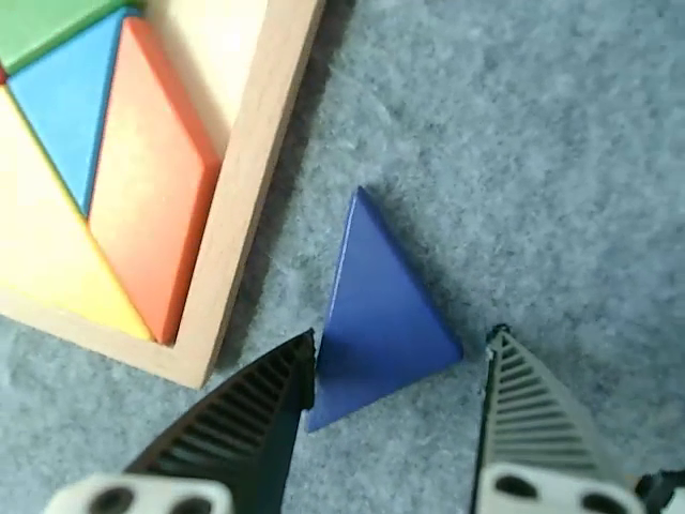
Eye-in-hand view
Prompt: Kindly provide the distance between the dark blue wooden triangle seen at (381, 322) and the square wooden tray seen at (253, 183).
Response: 4.4cm.

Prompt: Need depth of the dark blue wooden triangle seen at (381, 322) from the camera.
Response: 11.5cm.

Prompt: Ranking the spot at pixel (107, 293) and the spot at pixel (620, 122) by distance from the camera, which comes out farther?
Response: The spot at pixel (107, 293).

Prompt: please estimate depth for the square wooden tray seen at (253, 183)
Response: 10.9cm.

